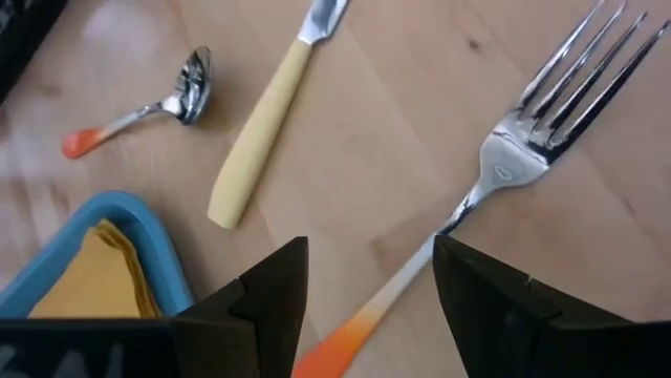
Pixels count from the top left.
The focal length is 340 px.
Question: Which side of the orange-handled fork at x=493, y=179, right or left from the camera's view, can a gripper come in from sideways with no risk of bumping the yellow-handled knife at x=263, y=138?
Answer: Right.

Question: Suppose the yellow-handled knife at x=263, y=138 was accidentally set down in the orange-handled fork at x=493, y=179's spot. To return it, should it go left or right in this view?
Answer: Left.

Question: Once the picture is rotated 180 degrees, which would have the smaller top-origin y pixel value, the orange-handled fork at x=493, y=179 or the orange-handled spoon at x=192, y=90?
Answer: The orange-handled fork.

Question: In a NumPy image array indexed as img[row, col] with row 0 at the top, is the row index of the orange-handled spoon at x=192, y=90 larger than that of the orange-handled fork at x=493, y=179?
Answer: No.

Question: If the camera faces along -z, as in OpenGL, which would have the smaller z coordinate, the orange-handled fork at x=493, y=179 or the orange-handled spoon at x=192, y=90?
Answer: The orange-handled spoon.

